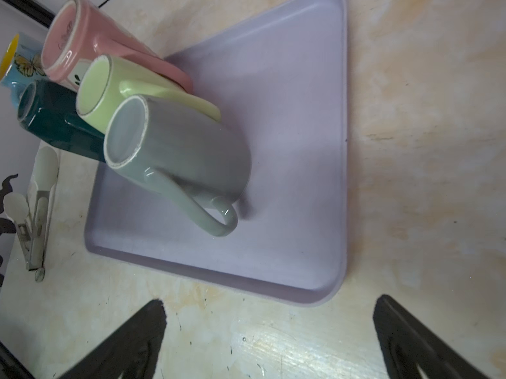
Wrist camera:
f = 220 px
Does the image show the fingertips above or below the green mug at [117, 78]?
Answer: below
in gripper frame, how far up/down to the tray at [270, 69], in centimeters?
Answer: up: 8.9 cm
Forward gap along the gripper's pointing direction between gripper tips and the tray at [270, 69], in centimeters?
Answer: 20.4 cm
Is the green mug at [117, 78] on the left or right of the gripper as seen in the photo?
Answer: left
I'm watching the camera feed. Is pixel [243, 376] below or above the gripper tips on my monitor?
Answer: below
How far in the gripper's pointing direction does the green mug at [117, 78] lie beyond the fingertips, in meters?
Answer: 0.141 m
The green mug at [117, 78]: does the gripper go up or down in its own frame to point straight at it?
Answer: up
